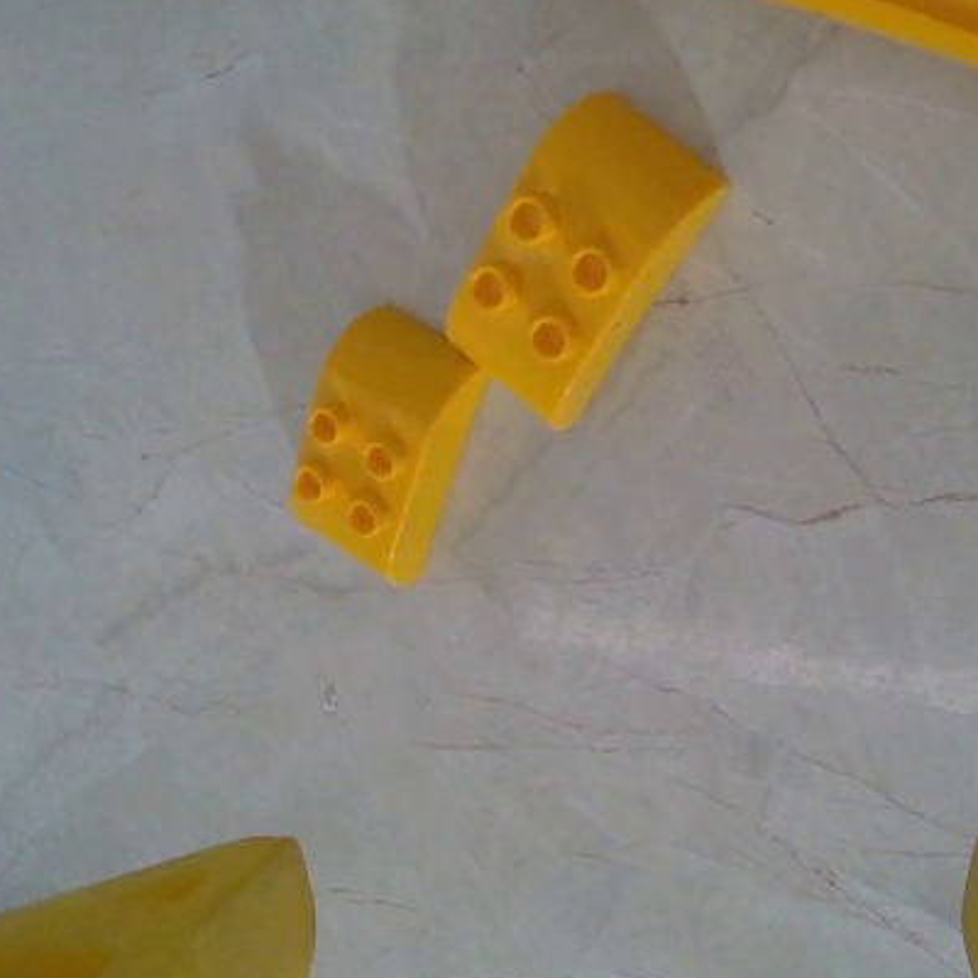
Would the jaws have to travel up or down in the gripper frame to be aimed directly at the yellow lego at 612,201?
up
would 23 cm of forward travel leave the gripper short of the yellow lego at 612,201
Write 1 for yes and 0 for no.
0
